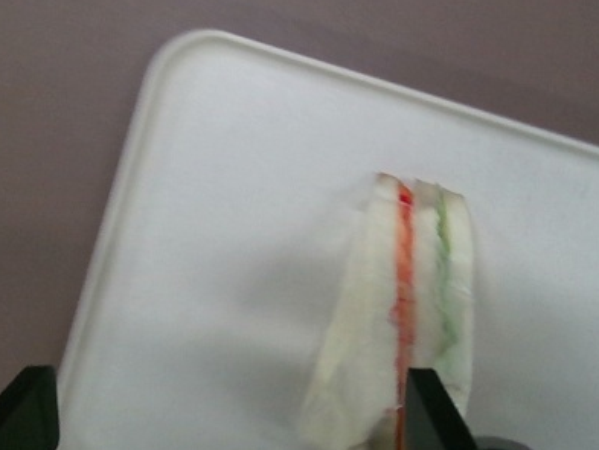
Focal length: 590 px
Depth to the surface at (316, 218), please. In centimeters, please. 32.2 centimeters
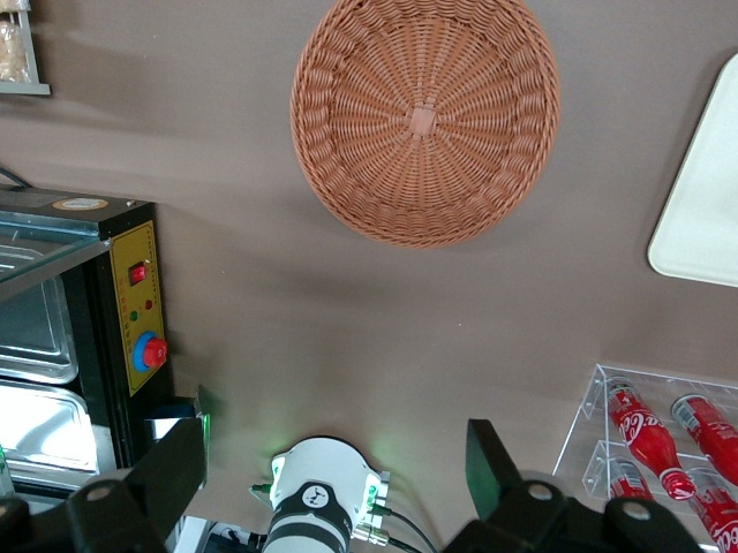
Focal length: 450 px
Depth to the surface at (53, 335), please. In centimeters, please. 60.4 centimeters
